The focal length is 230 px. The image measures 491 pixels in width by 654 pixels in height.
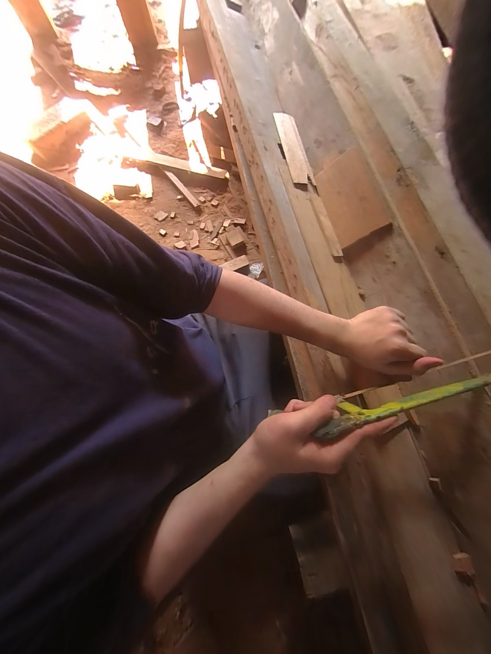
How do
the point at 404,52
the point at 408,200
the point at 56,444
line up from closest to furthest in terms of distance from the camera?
the point at 56,444 < the point at 408,200 < the point at 404,52

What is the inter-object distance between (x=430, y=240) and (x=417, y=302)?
0.138 meters

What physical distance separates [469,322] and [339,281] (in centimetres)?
23.7

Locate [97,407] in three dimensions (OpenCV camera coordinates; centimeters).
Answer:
(-13.4, 7.3, 20.4)

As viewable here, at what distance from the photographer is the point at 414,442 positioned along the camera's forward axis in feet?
1.429

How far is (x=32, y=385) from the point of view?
0.518 ft

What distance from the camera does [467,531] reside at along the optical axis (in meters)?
0.404

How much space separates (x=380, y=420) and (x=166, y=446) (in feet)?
0.857

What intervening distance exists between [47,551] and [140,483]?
0.308 feet

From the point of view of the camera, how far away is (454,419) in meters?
0.403

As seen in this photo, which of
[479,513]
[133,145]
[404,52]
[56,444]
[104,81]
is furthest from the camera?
[104,81]

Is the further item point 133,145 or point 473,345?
point 133,145

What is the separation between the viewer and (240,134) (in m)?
0.605

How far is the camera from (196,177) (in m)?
0.953

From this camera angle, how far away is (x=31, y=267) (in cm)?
17.5

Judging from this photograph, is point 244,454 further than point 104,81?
No

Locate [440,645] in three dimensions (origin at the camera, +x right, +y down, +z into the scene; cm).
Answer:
(30.9, 50.6, 35.8)

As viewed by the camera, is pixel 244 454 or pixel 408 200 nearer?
pixel 244 454

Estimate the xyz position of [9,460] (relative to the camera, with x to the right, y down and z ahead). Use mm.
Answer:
(-143, 81, 137)

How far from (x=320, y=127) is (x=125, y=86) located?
1.254m

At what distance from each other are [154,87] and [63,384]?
1616mm

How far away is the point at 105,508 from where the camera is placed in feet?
0.635

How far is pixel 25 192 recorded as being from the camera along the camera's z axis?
0.183 meters
